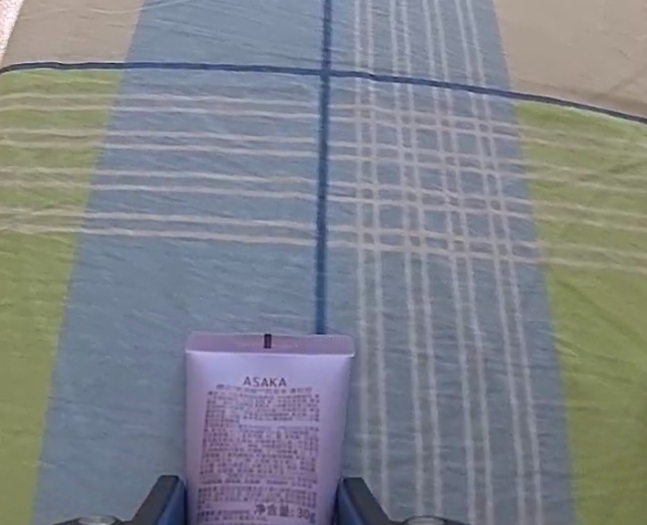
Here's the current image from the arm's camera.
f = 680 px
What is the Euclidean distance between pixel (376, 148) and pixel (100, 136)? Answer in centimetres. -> 9.6 cm
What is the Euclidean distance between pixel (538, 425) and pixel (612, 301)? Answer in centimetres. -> 5.4 cm
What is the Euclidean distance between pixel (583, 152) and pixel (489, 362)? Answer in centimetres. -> 9.9 cm
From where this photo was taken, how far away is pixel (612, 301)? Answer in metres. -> 0.212 m
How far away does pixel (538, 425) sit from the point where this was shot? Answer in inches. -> 7.4 in
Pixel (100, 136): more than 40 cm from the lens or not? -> no
